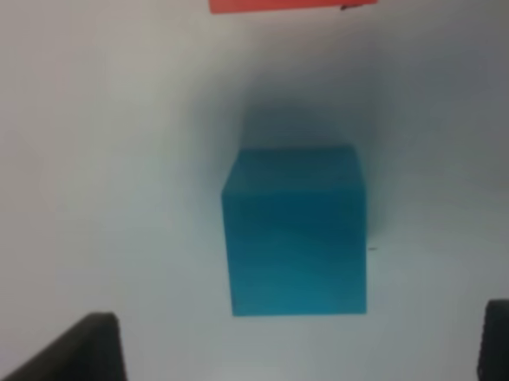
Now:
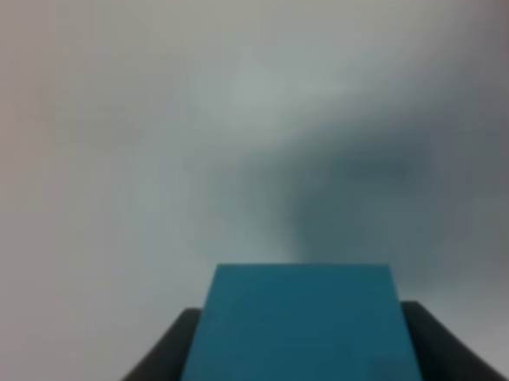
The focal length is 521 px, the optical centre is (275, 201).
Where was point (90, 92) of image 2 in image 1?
out of view
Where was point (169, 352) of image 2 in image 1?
on the gripper
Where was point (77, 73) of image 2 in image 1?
out of view
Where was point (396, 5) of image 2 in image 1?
out of view
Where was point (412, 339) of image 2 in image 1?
on the gripper
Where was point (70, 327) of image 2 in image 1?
out of view
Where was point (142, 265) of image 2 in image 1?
out of view
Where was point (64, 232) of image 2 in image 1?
out of view
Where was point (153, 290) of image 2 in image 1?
out of view
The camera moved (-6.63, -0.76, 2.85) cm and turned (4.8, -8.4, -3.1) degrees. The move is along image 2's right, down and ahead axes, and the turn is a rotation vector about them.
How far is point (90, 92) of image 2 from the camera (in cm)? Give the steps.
Match in image 1: out of view, so can't triangulate
Depth by eye ~ 17.1 cm
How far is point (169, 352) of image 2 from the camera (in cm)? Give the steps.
Match in image 1: it moves with the camera, so can't triangulate
Depth by eye ~ 9.5 cm
